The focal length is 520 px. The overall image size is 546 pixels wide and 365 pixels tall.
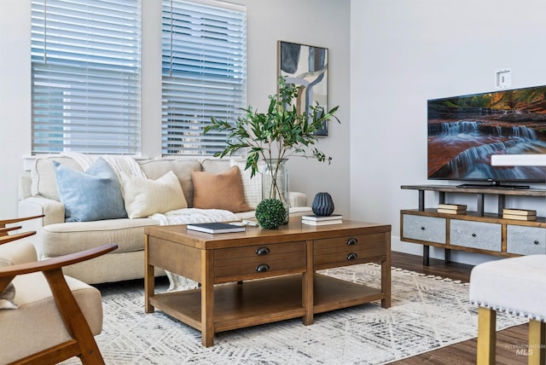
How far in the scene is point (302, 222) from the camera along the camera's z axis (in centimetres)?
307

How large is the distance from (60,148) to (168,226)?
1708 millimetres

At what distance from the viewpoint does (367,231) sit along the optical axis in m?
2.93

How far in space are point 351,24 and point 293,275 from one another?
3.41 metres

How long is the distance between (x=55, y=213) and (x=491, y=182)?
10.5 feet

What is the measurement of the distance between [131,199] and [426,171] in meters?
2.69

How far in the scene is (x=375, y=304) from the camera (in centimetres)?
311

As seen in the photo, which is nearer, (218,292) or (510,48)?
(218,292)

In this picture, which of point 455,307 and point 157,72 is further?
point 157,72

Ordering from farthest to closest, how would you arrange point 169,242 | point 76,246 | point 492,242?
point 492,242 > point 76,246 > point 169,242

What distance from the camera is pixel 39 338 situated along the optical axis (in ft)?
4.89

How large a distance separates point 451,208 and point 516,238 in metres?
0.60

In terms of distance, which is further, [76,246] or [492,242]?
[492,242]

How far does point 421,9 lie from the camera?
4879 millimetres

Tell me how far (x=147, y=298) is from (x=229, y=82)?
8.62ft

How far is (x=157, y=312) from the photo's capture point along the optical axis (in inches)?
113

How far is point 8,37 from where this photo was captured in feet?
12.6

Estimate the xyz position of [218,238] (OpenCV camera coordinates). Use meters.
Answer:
(-0.25, 0.26, 2.42)

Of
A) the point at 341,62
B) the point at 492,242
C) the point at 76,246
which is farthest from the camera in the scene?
the point at 341,62

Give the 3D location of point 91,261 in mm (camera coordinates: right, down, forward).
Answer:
(-1109, 483, 3186)

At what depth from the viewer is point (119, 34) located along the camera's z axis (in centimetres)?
433

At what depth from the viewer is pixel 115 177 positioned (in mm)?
3729

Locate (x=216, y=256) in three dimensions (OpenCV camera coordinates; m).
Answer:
(-0.26, 0.33, 2.35)
